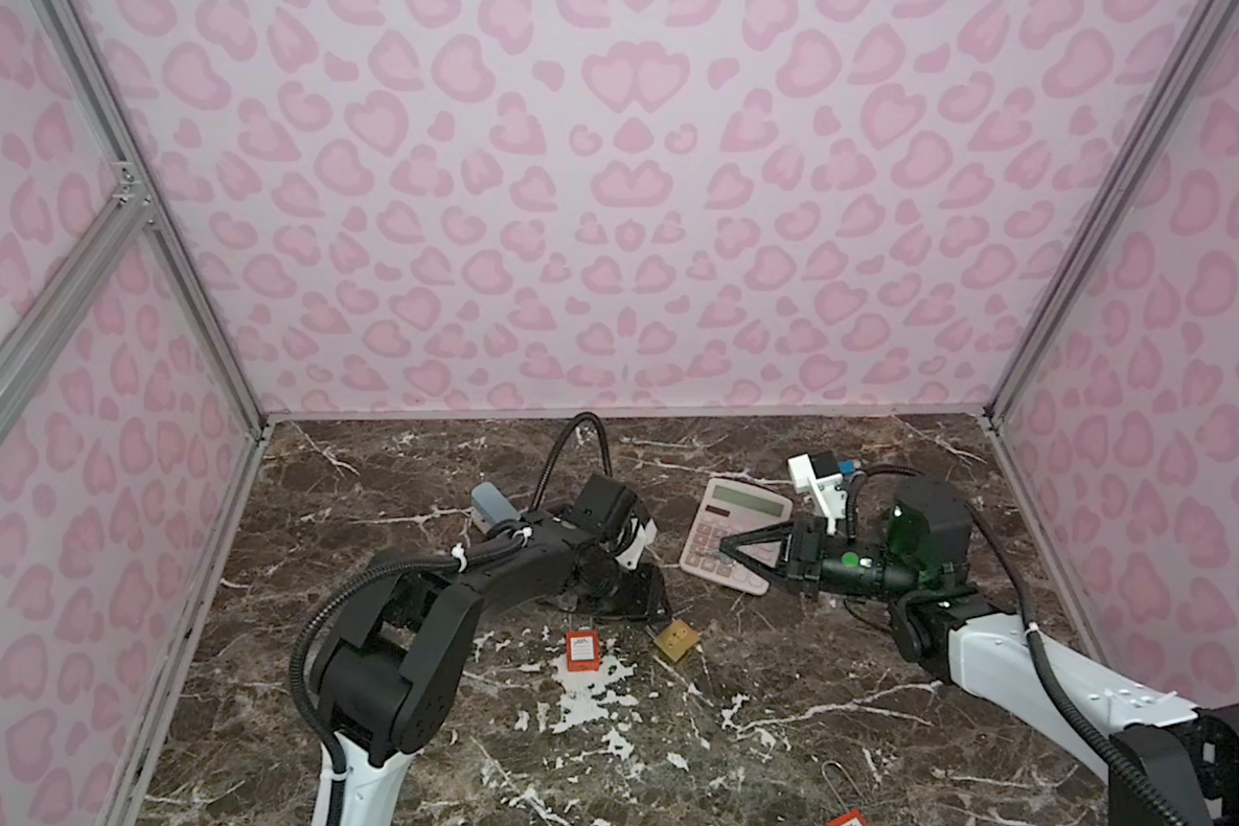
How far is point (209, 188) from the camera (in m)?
0.975
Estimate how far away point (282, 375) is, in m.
1.204
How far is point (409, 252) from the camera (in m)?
1.049
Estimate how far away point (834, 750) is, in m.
0.890
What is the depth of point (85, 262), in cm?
83.6
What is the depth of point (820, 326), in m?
1.152
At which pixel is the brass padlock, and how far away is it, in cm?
(677, 639), 96.8 cm
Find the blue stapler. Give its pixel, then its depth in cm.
(491, 507), 104.4 cm
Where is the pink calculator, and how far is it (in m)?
(729, 508), 1.080 m
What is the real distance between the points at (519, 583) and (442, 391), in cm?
62.5
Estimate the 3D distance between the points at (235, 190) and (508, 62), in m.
0.384
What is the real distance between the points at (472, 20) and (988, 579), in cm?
92.9
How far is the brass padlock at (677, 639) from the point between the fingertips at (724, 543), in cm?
21.3
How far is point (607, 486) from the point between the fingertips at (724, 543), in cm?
13.6
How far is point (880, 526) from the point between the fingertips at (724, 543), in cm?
15.2
